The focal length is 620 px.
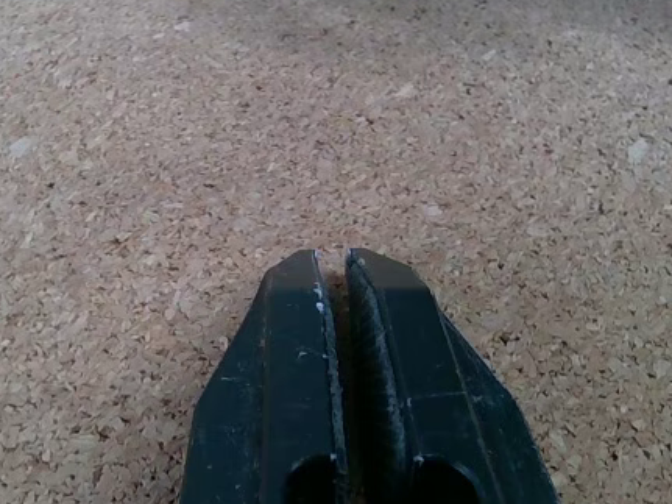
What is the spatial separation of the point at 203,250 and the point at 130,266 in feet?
0.045

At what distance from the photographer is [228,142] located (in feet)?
0.431

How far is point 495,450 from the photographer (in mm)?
66

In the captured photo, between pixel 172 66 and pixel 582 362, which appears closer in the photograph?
pixel 582 362

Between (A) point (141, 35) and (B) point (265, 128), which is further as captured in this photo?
(A) point (141, 35)

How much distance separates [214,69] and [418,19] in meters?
0.056

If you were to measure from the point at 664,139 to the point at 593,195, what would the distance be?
26mm

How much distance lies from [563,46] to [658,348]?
0.084m

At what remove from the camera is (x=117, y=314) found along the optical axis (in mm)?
104

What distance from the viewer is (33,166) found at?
0.125 meters

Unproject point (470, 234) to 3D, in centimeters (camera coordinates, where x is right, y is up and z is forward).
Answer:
(2.5, 0.3, 11.9)

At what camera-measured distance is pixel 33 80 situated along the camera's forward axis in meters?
0.143

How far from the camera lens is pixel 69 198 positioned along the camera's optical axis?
12.0cm

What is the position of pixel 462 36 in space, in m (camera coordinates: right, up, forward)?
(0.032, 0.055, 0.158)

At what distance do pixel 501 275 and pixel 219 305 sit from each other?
5.0cm

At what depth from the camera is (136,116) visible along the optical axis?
5.34 inches

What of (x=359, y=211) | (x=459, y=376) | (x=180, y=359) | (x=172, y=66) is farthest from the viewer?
(x=172, y=66)

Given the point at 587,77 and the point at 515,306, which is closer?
the point at 515,306

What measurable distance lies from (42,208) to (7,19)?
0.076 m

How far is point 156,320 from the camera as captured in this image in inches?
4.10

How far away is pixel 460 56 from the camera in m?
0.152

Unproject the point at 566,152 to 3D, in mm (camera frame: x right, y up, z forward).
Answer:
(48, 21, 133)

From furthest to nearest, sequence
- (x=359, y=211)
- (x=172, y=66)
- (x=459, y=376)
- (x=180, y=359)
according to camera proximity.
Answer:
(x=172, y=66) > (x=359, y=211) > (x=180, y=359) > (x=459, y=376)
